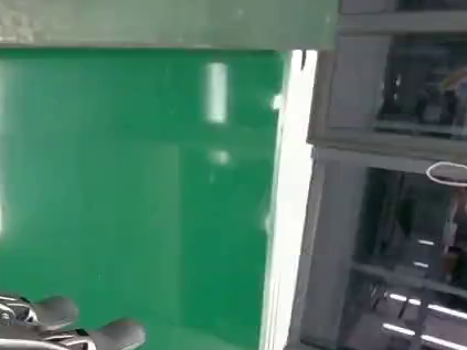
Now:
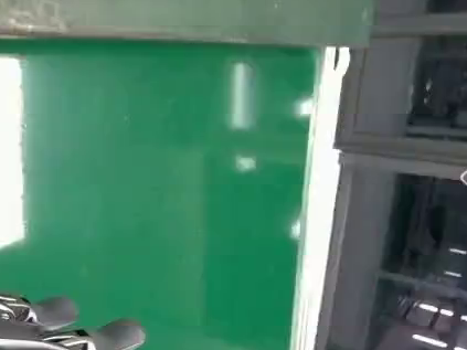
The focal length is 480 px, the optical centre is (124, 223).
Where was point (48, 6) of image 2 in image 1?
[15, 18]
